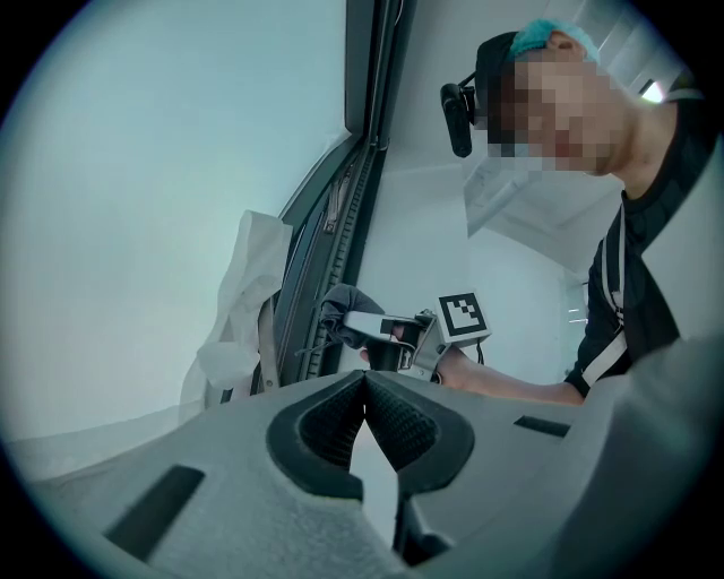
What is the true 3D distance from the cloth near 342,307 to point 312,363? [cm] About 11.2cm.
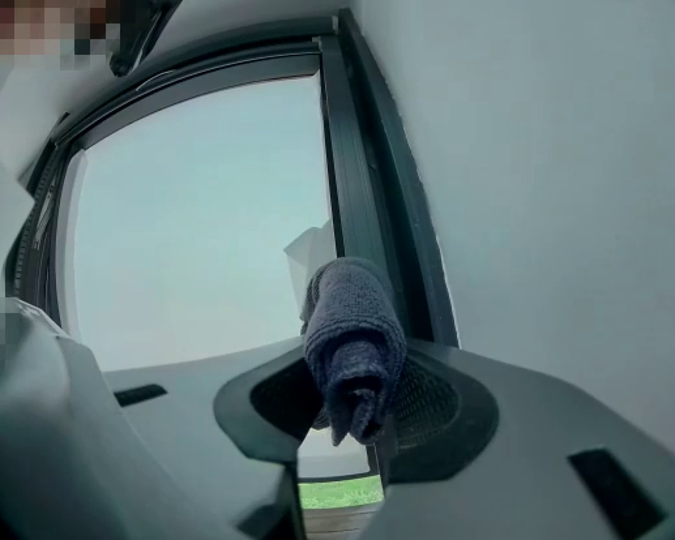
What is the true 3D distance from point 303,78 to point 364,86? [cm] About 27.6cm.
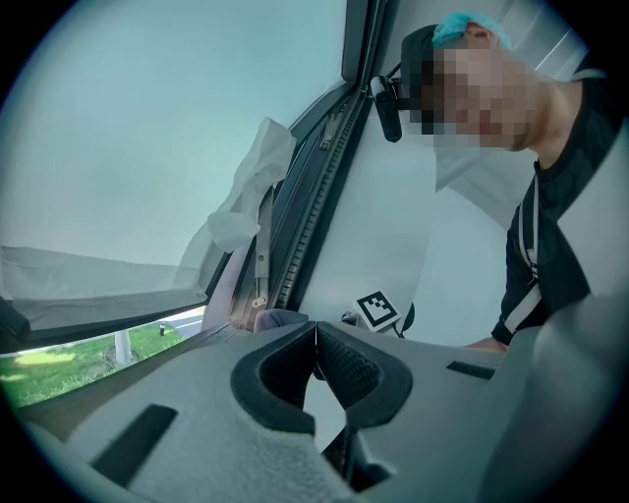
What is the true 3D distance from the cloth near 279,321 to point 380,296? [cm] About 17.9cm.
